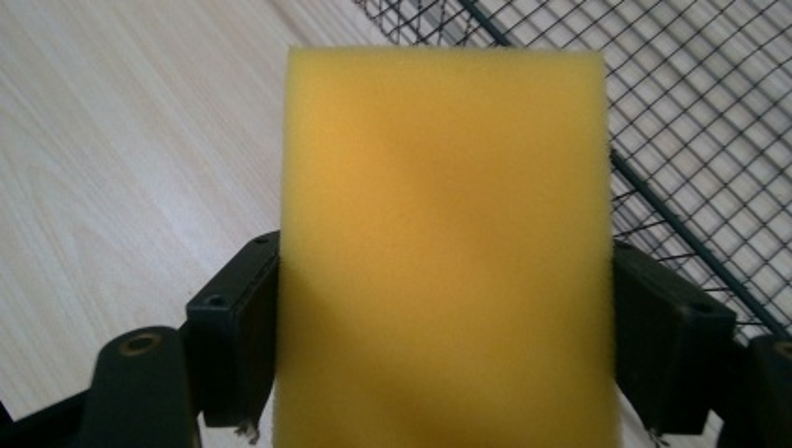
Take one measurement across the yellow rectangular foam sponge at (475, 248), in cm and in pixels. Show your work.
True size ≈ 6.5 cm
Endpoints: (282, 248), (609, 248)
Size in pixels = 609 − 282 = 327 px
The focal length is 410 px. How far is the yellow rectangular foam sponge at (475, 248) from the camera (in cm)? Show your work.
Depth = focal length × true size / size in pixels = 410 × 6.5 / 327 = 8.1 cm
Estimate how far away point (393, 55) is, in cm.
8.1
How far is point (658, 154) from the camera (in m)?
0.20
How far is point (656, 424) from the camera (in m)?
0.07
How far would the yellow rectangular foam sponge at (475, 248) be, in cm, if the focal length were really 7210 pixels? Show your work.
Depth = focal length × true size / size in pixels = 7210 × 6.5 / 327 = 143.3 cm
